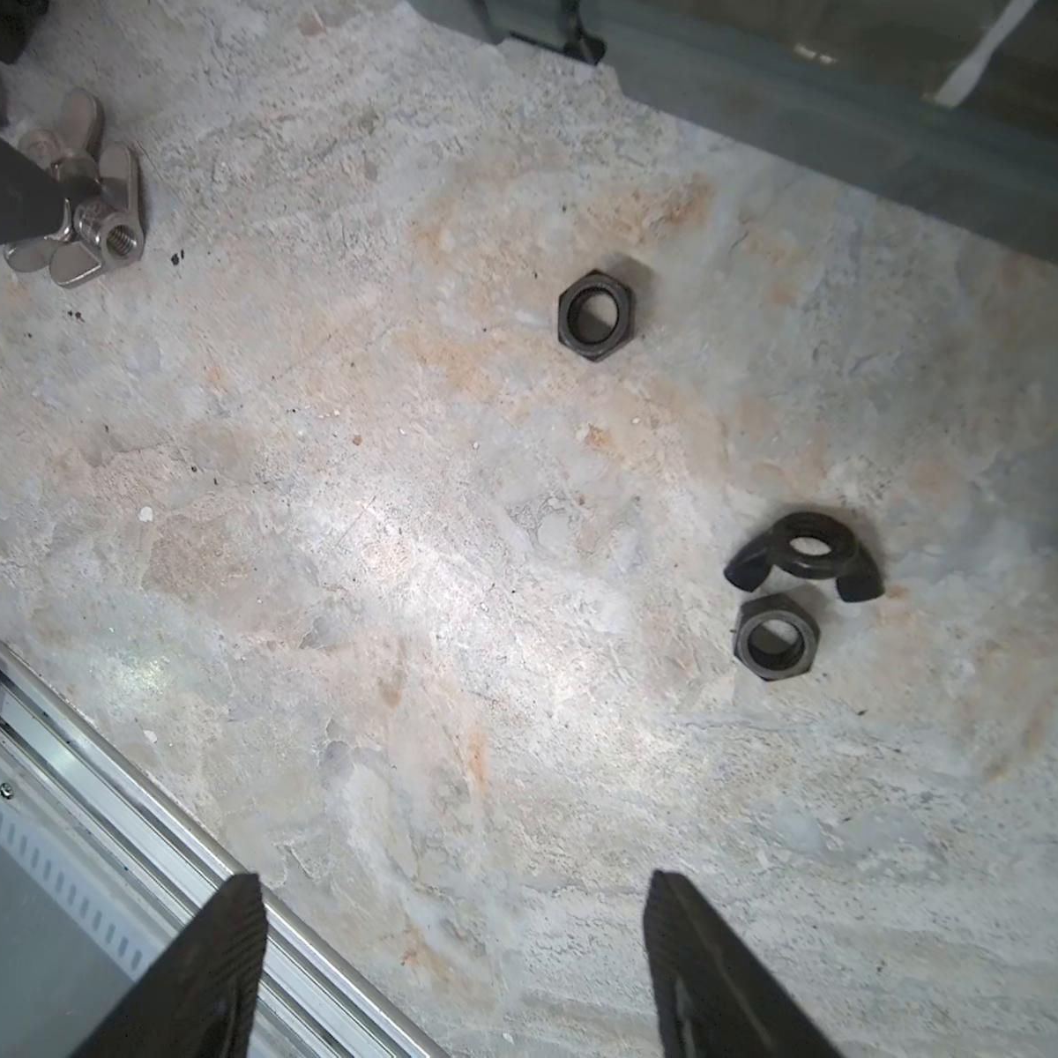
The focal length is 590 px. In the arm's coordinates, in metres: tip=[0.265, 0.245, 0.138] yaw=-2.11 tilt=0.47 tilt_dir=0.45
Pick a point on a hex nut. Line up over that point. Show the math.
Hex nut: at (784, 663)
Where the gripper would land: (585, 646)
Error right in the picture ~ 0.059 m
Error up in the picture ~ 0.006 m, after correcting for the viewing angle (in raw pixels, the point is below the landing spot)
Picture right, in the arm's axes = (cos(yaw), sin(yaw)) = (cos(-2.11), sin(-2.11)) = (-0.513, -0.858)
Picture up, in the arm's axes = (-sin(yaw), cos(yaw)) = (0.858, -0.513)
Move = error right * picture right + error up * picture up = 0.059 * (-0.513, -0.858) + 0.006 * (0.858, -0.513) = (-0.025, -0.054) m
New position = tip + move = (0.265, 0.245) + (-0.025, -0.054) = (0.240, 0.191) m
Length of the move = sqrt((-0.025)**2 + (-0.054)**2) = 0.060 m
Lined up to begin with (within 0.02 m)? 0.060 >= 0.02, so no
